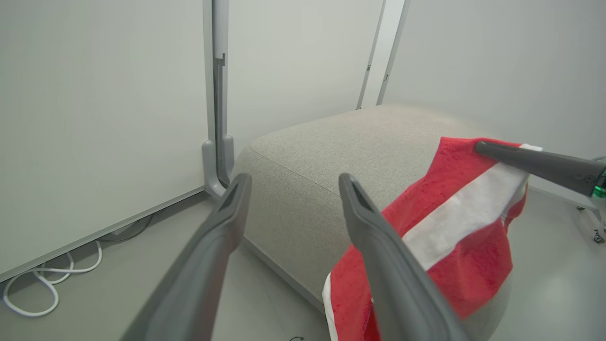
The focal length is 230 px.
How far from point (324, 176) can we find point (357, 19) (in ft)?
3.378

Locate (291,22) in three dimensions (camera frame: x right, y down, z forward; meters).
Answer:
(-0.040, -0.497, 0.806)

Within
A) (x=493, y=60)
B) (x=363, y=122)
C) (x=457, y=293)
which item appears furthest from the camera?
(x=493, y=60)

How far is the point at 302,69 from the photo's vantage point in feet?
3.143

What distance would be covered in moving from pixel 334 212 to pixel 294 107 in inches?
28.34

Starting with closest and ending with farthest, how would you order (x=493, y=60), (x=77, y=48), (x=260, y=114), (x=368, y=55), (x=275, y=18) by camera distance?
1. (x=77, y=48)
2. (x=275, y=18)
3. (x=260, y=114)
4. (x=493, y=60)
5. (x=368, y=55)

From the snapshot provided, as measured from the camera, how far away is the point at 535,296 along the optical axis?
24.11 inches

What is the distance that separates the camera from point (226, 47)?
0.660m

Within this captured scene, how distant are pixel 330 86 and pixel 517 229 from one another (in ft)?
3.287

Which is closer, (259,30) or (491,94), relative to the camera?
(259,30)

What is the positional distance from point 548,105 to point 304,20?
1.111 m

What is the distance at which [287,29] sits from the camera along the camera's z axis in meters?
0.807

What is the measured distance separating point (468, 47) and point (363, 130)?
2.972 feet

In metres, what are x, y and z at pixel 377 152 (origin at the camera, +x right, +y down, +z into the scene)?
(0.159, -0.022, 0.489)

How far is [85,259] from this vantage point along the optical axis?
56.9cm

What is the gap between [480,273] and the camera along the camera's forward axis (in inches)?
7.82

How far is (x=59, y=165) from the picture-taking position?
1.494 feet

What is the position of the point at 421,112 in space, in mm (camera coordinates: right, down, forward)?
(476, -200, 918)

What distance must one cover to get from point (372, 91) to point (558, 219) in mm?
1103

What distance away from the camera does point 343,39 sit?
1.090 metres

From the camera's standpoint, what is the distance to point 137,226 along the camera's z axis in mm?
685

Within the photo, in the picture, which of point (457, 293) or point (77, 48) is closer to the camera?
point (457, 293)

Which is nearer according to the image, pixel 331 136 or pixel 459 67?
pixel 331 136
